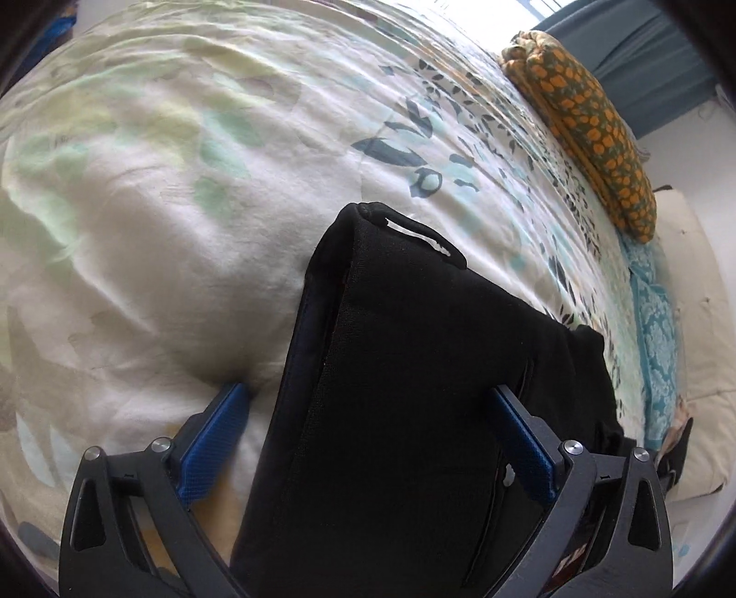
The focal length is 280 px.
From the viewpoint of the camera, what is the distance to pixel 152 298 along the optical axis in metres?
0.086

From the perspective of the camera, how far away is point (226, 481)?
80 millimetres

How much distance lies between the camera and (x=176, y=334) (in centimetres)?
8.7

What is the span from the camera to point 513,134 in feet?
1.181

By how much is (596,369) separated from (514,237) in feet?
0.508

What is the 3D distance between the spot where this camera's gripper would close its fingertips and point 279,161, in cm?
12.0

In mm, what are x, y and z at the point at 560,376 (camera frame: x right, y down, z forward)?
(134, 49, 156)

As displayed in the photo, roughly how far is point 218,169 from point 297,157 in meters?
0.045

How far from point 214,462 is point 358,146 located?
0.616 feet

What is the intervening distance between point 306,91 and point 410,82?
0.501 feet

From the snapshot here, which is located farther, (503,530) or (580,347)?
(580,347)

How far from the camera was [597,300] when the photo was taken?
0.373 metres

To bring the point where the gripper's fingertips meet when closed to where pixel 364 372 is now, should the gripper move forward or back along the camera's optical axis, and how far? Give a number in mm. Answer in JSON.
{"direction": "back", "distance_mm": 37}

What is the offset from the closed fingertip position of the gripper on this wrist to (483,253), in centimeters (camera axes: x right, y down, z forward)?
(8.8, -7.2, 6.5)

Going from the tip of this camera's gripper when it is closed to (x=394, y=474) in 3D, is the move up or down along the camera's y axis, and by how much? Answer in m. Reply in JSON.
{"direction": "down", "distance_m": 0.028}

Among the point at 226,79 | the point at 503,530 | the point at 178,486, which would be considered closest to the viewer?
the point at 178,486

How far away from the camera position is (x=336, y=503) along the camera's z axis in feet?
0.266

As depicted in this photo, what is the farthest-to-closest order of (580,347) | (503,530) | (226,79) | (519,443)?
(580,347), (226,79), (503,530), (519,443)

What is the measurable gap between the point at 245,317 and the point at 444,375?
3.13 inches

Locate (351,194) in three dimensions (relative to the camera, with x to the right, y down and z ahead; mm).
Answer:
(-7, -61, 149)

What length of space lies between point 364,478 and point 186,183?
0.472 ft

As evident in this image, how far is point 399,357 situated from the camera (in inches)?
3.86

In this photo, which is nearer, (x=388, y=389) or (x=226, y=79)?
(x=388, y=389)

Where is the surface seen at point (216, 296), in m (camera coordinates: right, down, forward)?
(-0.057, -0.003, 0.099)

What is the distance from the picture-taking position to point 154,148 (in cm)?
9.9

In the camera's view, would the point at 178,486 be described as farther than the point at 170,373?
No

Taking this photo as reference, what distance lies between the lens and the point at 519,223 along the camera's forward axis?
244mm
